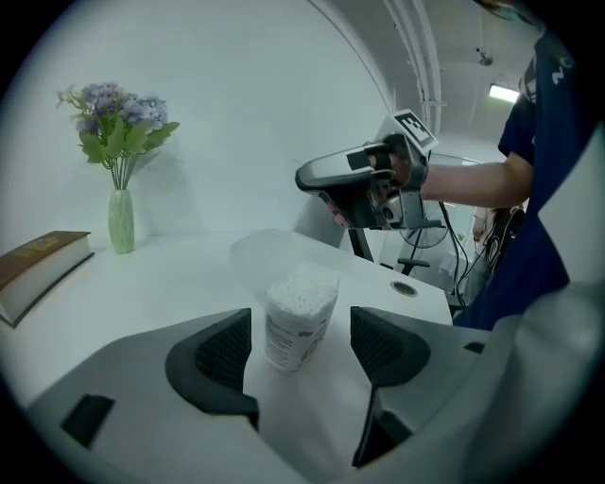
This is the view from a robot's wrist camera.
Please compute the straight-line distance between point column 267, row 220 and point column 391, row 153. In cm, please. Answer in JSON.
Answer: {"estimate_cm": 50.0}
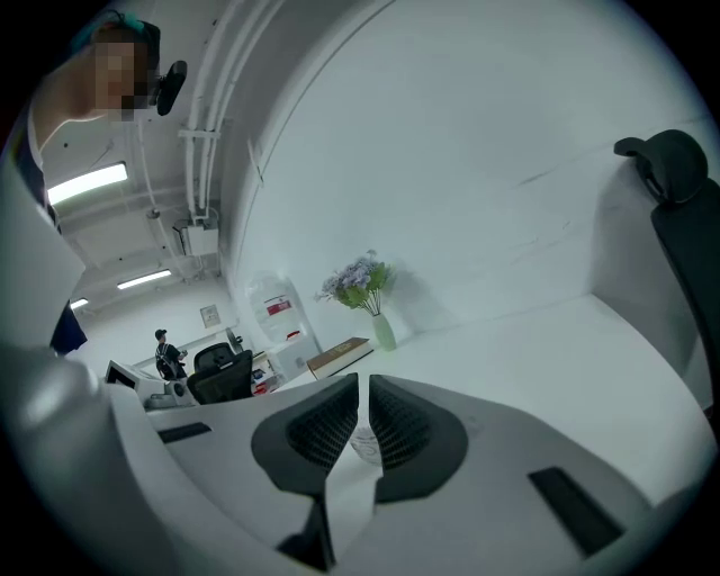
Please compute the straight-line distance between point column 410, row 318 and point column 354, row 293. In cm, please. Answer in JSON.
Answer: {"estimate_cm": 24.7}
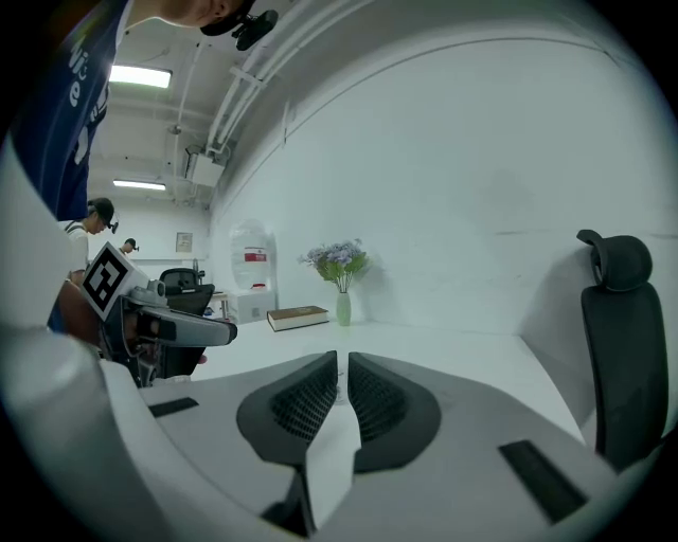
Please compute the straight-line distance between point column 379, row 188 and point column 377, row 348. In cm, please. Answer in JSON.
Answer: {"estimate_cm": 61.9}
